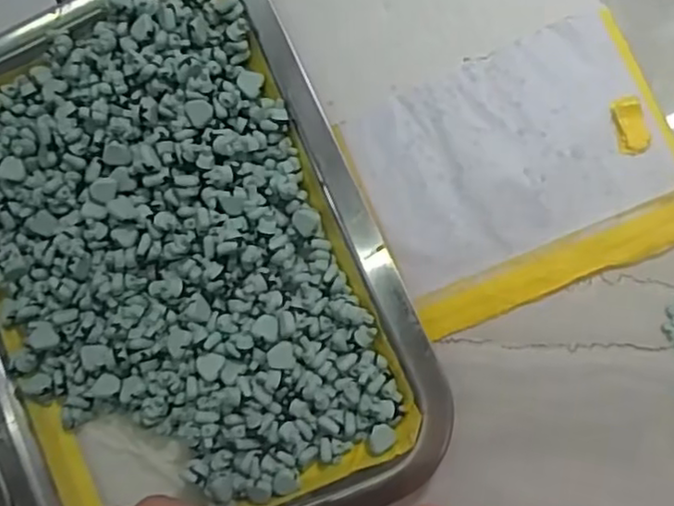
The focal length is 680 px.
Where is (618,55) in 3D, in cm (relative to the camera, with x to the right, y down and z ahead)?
(12.4, -8.7, 29.4)

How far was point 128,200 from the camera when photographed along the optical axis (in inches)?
12.01

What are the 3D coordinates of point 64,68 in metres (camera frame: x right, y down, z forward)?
(-0.126, -0.085, 0.312)

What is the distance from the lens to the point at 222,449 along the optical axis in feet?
1.000

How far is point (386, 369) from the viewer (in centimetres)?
29.8

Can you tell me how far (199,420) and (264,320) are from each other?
49 millimetres

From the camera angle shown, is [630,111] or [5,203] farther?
[5,203]

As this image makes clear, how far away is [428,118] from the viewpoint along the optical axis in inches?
11.97

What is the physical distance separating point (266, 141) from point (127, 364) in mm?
116

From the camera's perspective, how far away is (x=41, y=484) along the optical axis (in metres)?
0.314

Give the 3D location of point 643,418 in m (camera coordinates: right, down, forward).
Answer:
(0.132, 0.071, 0.295)

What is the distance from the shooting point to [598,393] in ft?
0.972

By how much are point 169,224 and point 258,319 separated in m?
0.057

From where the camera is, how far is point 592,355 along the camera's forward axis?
29.6cm

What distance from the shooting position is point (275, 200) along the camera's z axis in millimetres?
304

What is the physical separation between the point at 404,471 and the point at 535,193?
0.429 feet

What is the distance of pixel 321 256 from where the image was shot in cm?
30.1

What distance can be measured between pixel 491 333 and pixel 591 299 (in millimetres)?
46

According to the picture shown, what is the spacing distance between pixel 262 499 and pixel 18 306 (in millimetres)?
140
